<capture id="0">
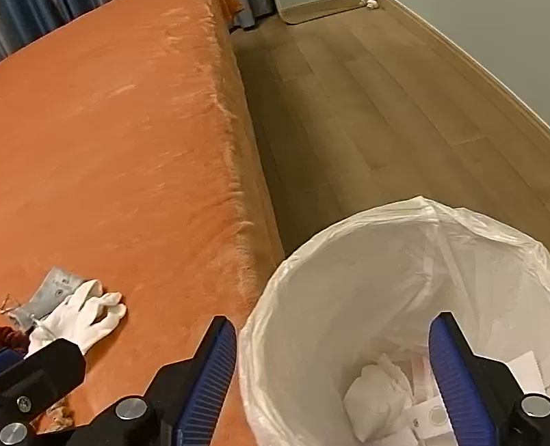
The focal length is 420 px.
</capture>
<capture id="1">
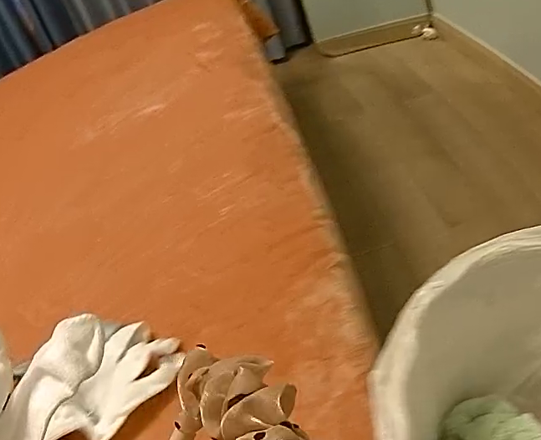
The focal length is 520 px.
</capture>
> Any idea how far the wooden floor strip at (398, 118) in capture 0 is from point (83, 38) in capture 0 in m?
Straight line: 1.00 meters.
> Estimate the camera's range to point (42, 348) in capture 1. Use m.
It's about 0.41 meters away.
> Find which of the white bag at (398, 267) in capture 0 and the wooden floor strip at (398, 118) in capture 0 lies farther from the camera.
The wooden floor strip lies farther out.
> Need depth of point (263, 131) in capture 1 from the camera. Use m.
0.62 meters, roughly.
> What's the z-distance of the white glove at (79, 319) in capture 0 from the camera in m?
Estimated at 0.39 meters.
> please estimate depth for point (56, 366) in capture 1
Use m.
About 0.38 meters.
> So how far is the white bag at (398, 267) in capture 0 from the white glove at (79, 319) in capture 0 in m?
The distance is about 0.32 meters.
